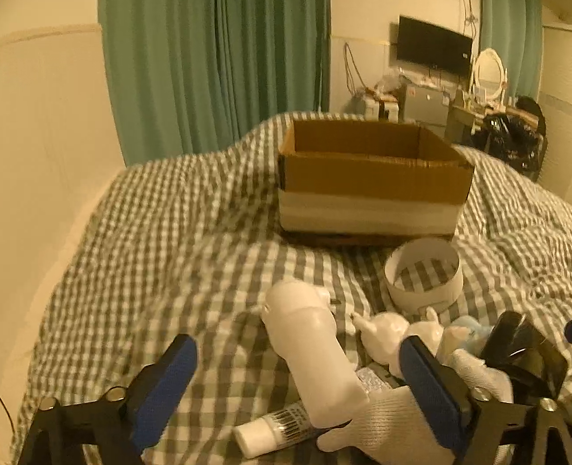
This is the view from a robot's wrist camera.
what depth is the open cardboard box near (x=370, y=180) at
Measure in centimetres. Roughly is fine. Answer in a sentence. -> The open cardboard box near (x=370, y=180) lies at roughly 27 centimetres from the camera.
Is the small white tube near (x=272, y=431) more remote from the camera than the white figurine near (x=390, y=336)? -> No
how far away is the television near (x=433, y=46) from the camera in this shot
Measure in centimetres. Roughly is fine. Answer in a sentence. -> From where the picture was taken, the television near (x=433, y=46) is about 171 centimetres away.
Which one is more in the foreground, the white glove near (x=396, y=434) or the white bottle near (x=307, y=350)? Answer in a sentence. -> Of the white glove near (x=396, y=434) and the white bottle near (x=307, y=350), the one in front from the camera's view is the white glove.
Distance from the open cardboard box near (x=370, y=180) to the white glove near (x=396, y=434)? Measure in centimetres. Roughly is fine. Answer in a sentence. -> The open cardboard box near (x=370, y=180) lies at a distance from the white glove near (x=396, y=434) of about 23 centimetres.
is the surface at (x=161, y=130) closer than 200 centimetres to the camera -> Yes
